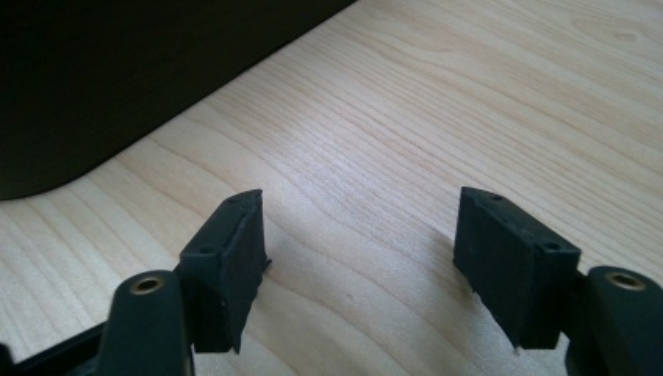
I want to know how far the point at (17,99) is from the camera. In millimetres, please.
94 millimetres.

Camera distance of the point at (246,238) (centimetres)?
7.5 centimetres.

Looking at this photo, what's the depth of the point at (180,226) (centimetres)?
11.2 centimetres.

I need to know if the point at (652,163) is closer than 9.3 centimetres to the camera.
No.

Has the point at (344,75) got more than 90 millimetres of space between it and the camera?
Yes.

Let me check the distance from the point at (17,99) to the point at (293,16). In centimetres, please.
10.3 centimetres.

